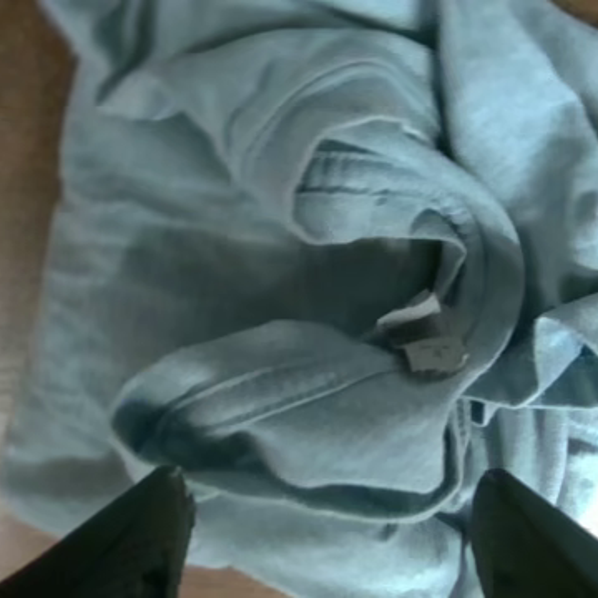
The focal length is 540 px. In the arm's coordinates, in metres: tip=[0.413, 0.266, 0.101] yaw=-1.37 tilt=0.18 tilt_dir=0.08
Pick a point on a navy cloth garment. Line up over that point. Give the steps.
Navy cloth garment: pixel (339, 156)
Spot straight below the gripper: (325, 371)
Offset right in the image ≈ 0.004 m
Offset up in the image ≈ 0.058 m
Image right, in the arm's axes = (cos(yaw), sin(yaw)) = (cos(-1.37), sin(-1.37)) = (0.199, -0.980)
Image up, in the arm's axes = (-sin(yaw), cos(yaw)) = (0.980, 0.199)
Move = offset right × image right + offset up × image up = 0.004 × (0.199, -0.980) + 0.058 × (0.980, 0.199) = (0.058, 0.008) m
New position = tip + move = (0.413, 0.266) + (0.058, 0.008) = (0.471, 0.274) m
Distance to move = √(0.058² + 0.008²) = 0.059 m
Lined up before the move (within 0.02 m)? 0.059 ≥ 0.02, so no
